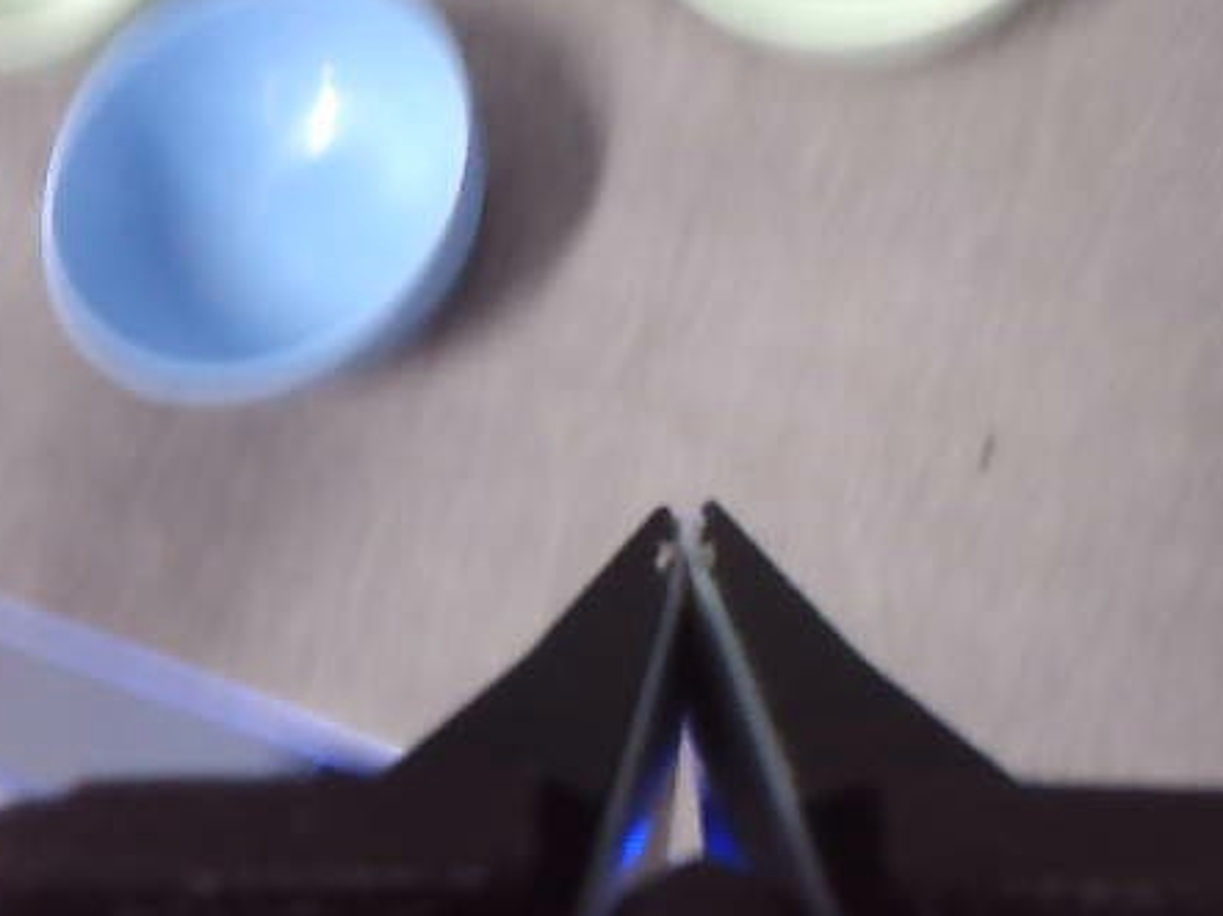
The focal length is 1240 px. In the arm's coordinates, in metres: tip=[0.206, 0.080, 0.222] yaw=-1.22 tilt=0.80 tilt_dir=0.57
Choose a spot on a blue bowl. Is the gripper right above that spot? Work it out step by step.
Blue bowl: at (258, 164)
Going straight down, the gripper lands at: (861, 711)
Gap right in the picture ~ -0.194 m
Gap up in the picture ~ 0.177 m
Picture right, in the arm's axes = (cos(yaw), sin(yaw)) = (cos(-1.22), sin(-1.22)) = (0.344, -0.939)
Picture up, in the arm's axes = (-sin(yaw), cos(yaw)) = (0.939, 0.344)
Move = gap right * picture right + gap up * picture up = -0.194 * (0.344, -0.939) + 0.177 * (0.939, 0.344) = (0.099, 0.243) m
Goal = tip + move = (0.206, 0.080) + (0.099, 0.243) = (0.305, 0.323) m
Distance to move = sqrt(0.099**2 + 0.243**2) = 0.262 m
Lined up (within 0.02 m)? 0.262 >= 0.02, so no
